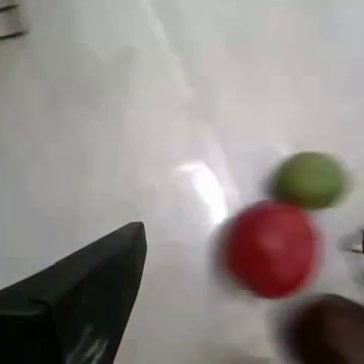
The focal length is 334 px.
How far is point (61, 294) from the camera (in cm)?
6.2
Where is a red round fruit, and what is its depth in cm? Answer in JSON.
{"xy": [270, 249], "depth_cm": 20.5}
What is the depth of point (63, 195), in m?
0.247
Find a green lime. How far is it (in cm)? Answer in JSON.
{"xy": [309, 179], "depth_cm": 23.9}
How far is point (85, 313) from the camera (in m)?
0.070
